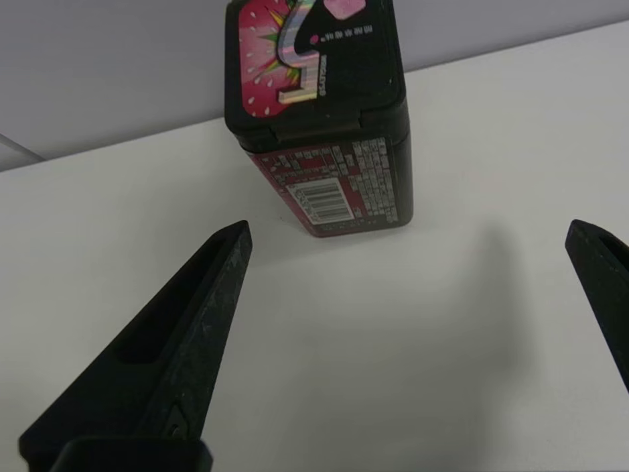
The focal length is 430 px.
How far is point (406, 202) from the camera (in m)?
0.145
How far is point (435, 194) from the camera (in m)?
0.181
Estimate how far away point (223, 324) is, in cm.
9.7
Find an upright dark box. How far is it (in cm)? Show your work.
Position in the image: (320, 121)
Endpoints: (224, 121), (408, 113)
Size in pixels = √((408 - 224)² + (121 - 113)²) = 184 px
True size ≈ 4.2 cm
Distance from the camera = focal length · true size / size in pixels = 430 · 4.2 / 184 = 9.8 cm
